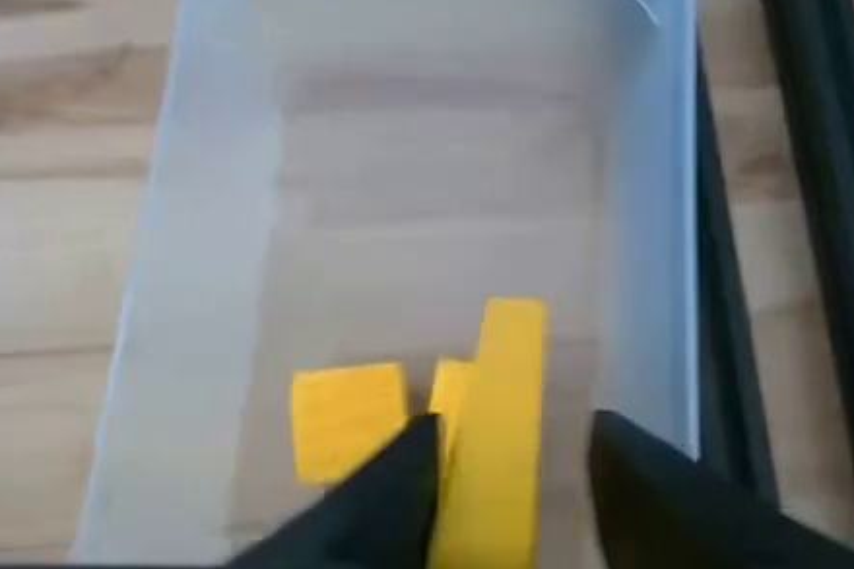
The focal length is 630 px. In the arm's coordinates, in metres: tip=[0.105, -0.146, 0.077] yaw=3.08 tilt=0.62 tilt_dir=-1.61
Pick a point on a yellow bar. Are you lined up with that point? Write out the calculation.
Yellow bar: at (488, 486)
Where the gripper would land if lowered straight down: (517, 443)
Offset right in the image: about -0.005 m
Offset up in the image: about -0.007 m
Image right, in the arm's axes = (cos(yaw), sin(yaw)) = (cos(3.08), sin(3.08)) = (-0.998, 0.062)
Image up, in the arm's axes = (-sin(yaw), cos(yaw)) = (-0.062, -0.998)
Move = offset right * image right + offset up * image up = -0.005 * (-0.998, 0.062) + (-0.007) * (-0.062, -0.998) = (0.005, 0.007) m
Goal = tip + move = (0.105, -0.146) + (0.005, 0.007) = (0.110, -0.139) m
Length of the move = sqrt(0.005^2 + 0.007^2) = 0.009 m
Lined up (within 0.02 m)? 0.009 < 0.02, so yes
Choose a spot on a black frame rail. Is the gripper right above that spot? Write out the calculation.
Black frame rail: at (837, 272)
Where the gripper would land if lowered straight down: (517, 443)
Offset right in the image: about 0.107 m
Offset up in the image: about 0.060 m
Image right, in the arm's axes = (cos(yaw), sin(yaw)) = (cos(3.08), sin(3.08)) = (-0.998, 0.062)
Image up, in the arm's axes = (-sin(yaw), cos(yaw)) = (-0.062, -0.998)
Move = offset right * image right + offset up * image up = 0.107 * (-0.998, 0.062) + 0.060 * (-0.062, -0.998) = (-0.111, -0.053) m
Goal = tip + move = (0.105, -0.146) + (-0.111, -0.053) = (-0.006, -0.199) m
Length of the move = sqrt((-0.111)^2 + (-0.053)^2) = 0.123 m
Lined up (within 0.02 m)? 0.123 >= 0.02, so no
